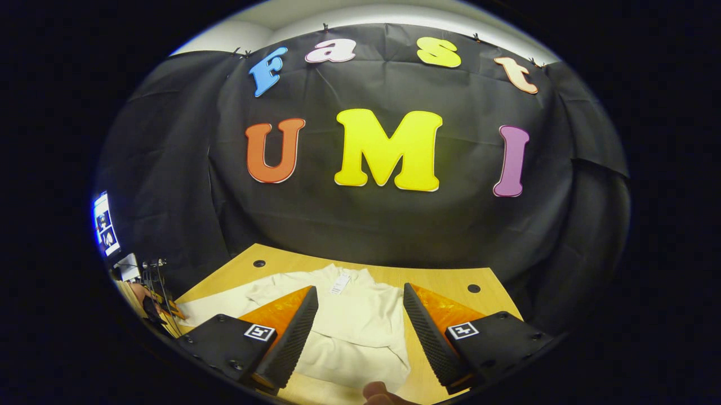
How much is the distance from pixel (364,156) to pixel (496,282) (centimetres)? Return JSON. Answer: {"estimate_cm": 90.7}
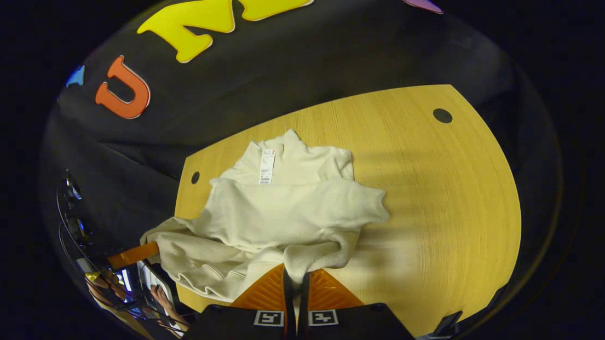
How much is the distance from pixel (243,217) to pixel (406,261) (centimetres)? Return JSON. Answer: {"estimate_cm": 39.2}
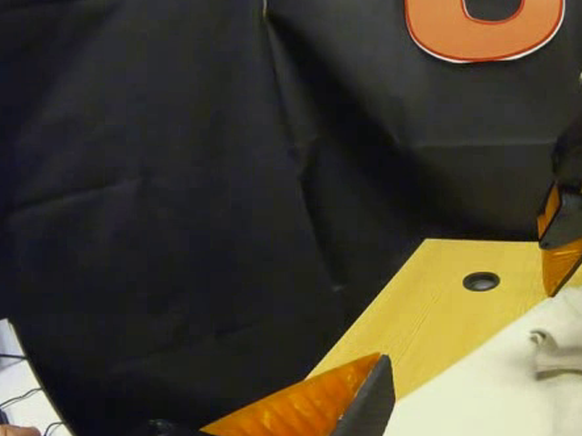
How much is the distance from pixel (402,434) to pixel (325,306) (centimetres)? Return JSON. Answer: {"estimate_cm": 60.4}
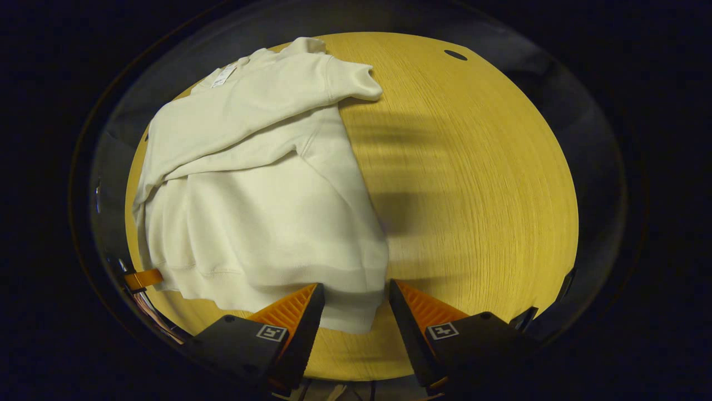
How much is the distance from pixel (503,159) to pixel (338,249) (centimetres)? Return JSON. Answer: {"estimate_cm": 22.9}
